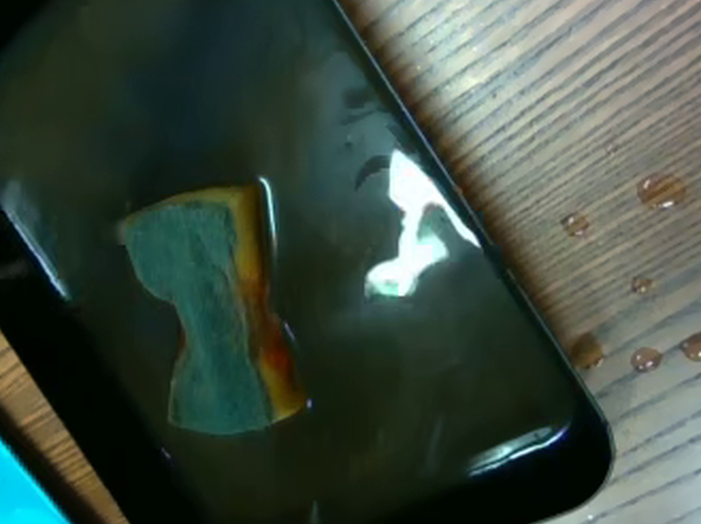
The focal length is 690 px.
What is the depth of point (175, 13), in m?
0.26
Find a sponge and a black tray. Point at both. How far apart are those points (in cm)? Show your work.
Sponge: at (216, 312), depth ≈ 26.6 cm
Black tray: at (435, 469), depth ≈ 27.6 cm
Offset in the image plane ≈ 10.7 cm
Depth offset = 27.6 − 26.6 = 1.0 cm
Distance = √(offset in the image plane² + depth offset²) = √(10.7² + 1.0²) = 10.7 cm
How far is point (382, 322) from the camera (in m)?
0.27
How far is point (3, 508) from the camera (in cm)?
37.8
